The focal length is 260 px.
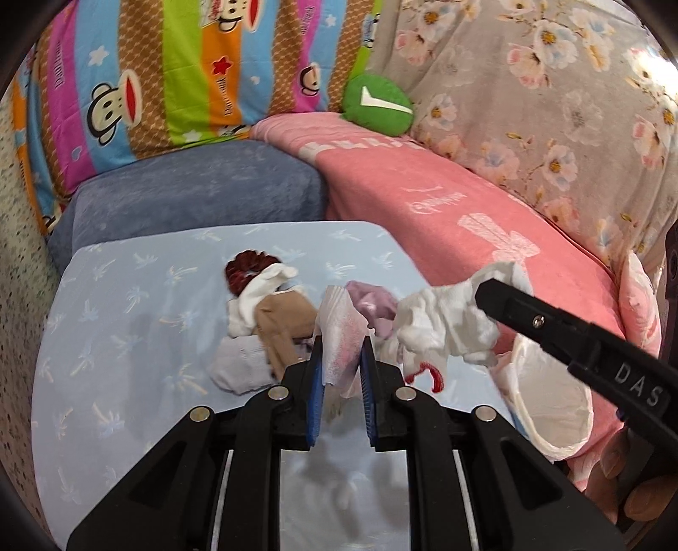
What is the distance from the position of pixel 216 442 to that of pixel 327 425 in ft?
0.693

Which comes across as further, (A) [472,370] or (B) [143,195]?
(B) [143,195]

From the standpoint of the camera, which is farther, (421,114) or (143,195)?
(421,114)

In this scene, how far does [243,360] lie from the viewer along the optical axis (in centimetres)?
23.4

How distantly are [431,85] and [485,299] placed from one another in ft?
3.993

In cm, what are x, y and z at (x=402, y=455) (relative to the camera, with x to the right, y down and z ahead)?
(6.2, 19.2, 22.9)

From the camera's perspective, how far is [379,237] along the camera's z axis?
0.514 meters

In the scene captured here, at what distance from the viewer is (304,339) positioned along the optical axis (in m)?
0.297

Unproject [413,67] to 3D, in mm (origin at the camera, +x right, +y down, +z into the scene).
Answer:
(317, -976, 889)

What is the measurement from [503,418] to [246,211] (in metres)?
0.639

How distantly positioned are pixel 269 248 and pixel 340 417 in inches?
11.09

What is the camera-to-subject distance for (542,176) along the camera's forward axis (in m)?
0.753

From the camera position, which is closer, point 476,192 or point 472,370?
point 472,370

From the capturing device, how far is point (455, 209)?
60.6 centimetres

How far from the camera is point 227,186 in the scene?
1.858 ft

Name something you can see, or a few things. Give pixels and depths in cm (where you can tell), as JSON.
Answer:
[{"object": "tissue", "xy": [441, 322]}, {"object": "tan cloth", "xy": [284, 326], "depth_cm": 28.3}, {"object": "blue-grey cushion", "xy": [191, 199], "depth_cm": 49.3}, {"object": "pink-and-white crumpled wrapper", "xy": [339, 335], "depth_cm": 11.5}, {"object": "white sock", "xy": [259, 293], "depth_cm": 29.9}, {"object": "light blue cushion", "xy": [127, 339], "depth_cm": 23.9}]

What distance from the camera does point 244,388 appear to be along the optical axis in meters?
0.234

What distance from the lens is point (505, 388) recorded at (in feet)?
0.992
